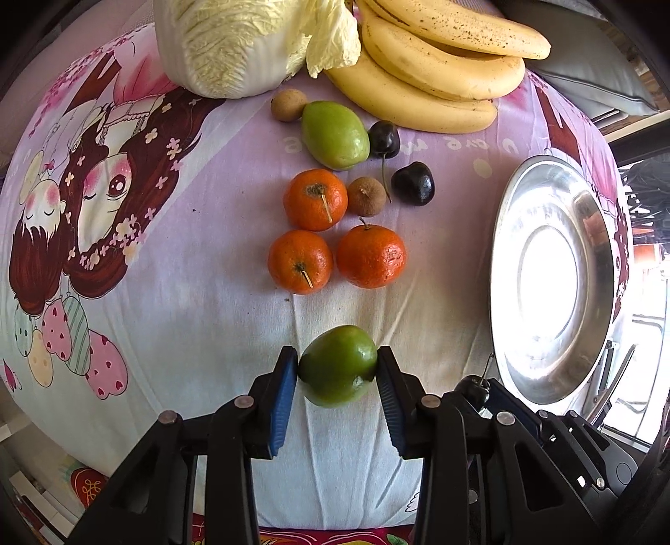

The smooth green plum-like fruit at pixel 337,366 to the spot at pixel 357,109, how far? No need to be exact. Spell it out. Fifteen centimetres.
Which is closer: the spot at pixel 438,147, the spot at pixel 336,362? The spot at pixel 336,362.
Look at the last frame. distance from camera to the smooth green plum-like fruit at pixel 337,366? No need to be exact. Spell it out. Ten centimetres.
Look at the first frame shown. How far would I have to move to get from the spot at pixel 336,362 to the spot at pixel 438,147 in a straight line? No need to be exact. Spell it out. Fifteen centimetres.
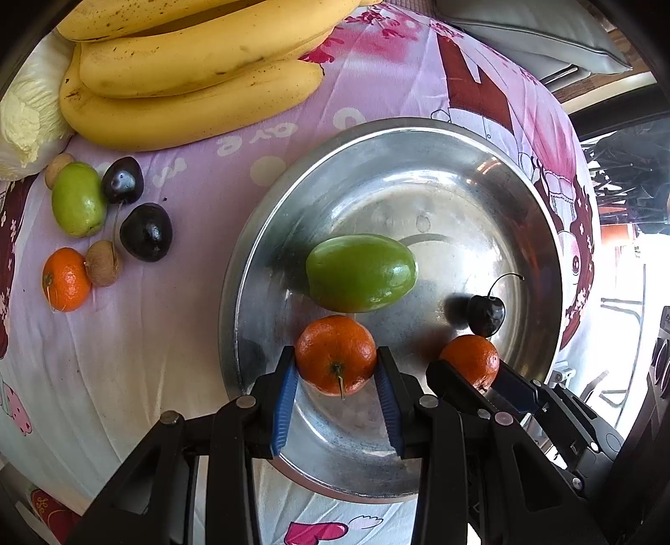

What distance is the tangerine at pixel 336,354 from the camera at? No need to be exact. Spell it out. Ten centimetres.
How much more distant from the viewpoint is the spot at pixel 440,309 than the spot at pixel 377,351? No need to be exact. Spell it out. Four centimetres.
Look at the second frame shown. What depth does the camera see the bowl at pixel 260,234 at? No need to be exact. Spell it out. Ten centimetres.
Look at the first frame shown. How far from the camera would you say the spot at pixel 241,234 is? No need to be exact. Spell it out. Thirteen centimetres.
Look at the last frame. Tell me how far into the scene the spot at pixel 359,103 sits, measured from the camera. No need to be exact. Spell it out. Fourteen centimetres.
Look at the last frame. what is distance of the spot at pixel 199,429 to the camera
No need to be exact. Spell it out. Seven centimetres.
